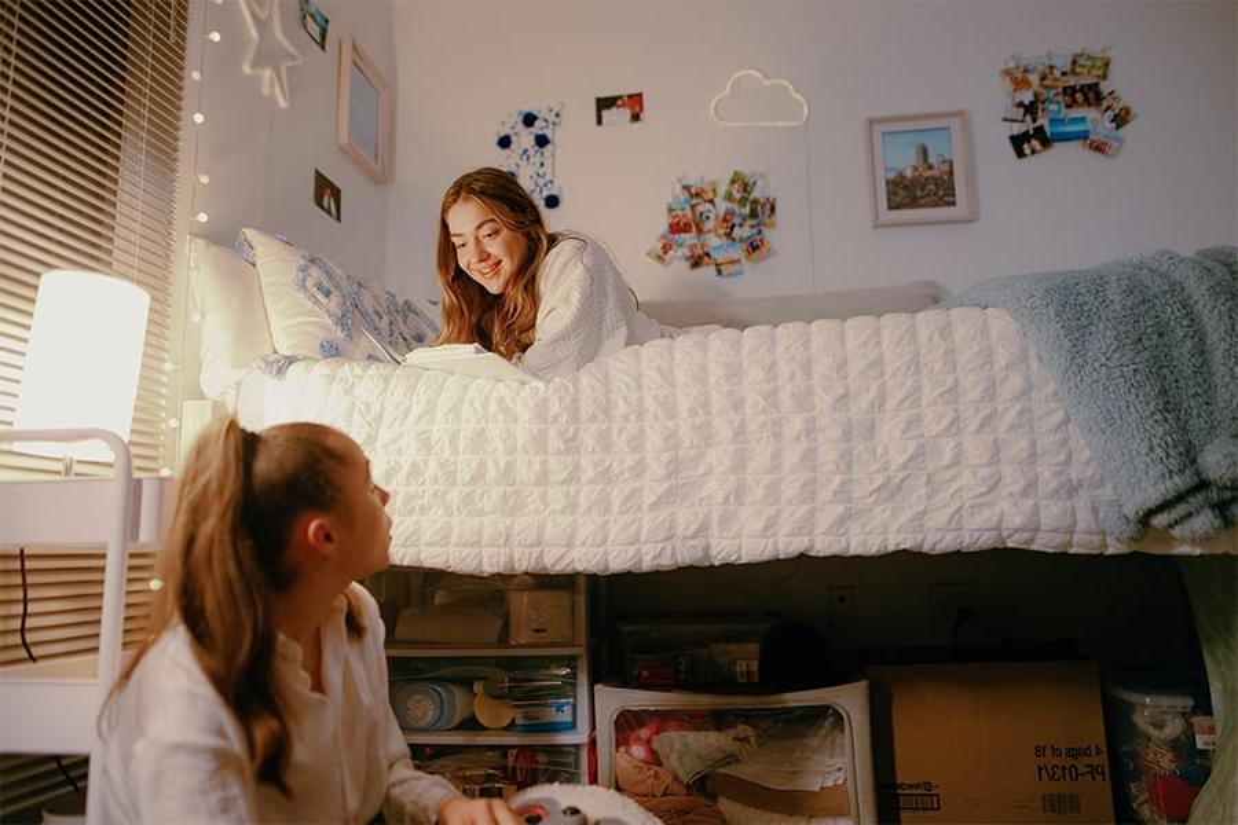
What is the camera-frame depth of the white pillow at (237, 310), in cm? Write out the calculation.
Opposite edges: (213, 242), (229, 403)
Physical span across the line of sight ≈ 29.1 cm
Span in pixels = √((229 - 213)² + (403 - 242)²) = 162 px
Focal length ≈ 820 px
Depth = focal length · physical span / span in pixels = 820 · 29.1 / 162 = 147.3 cm
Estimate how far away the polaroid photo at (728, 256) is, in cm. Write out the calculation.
Opposite edges: (726, 241), (726, 276)
Physical span across the line of sight ≈ 9.9 cm
Span in pixels = 276 - 241 = 35 px
Depth = focal length · physical span / span in pixels = 820 · 9.9 / 35 = 231.9 cm
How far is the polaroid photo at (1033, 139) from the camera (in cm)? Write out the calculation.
Opposite edges: (1012, 149), (1048, 134)
Physical span across the line of sight ≈ 10.8 cm
Span in pixels = √((1048 - 1012)² + (149 - 134)²) = 39 px
Depth = focal length · physical span / span in pixels = 820 · 10.8 / 39 = 227.1 cm
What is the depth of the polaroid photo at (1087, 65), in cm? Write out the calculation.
Opposite edges: (1069, 65), (1110, 65)
Physical span across the line of sight ≈ 11.1 cm
Span in pixels = 1110 - 1069 = 41 px
Depth = focal length · physical span / span in pixels = 820 · 11.1 / 41 = 222.0 cm
